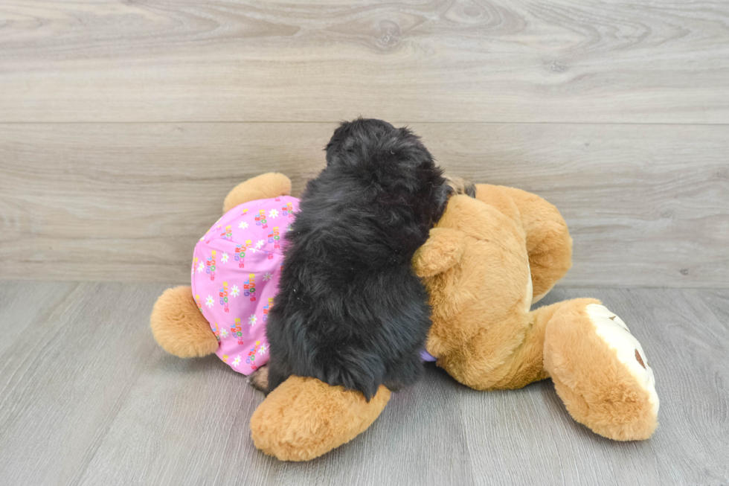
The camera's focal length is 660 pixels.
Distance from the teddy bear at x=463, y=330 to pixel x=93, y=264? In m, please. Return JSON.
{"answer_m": 0.495}
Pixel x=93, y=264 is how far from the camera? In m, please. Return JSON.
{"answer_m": 0.836}
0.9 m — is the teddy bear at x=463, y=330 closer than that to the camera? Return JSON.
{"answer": true}
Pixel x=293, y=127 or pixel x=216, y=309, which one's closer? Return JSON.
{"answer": "pixel x=216, y=309"}
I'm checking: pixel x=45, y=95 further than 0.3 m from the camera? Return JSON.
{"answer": true}
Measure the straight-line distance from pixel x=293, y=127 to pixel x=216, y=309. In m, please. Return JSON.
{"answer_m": 0.226}
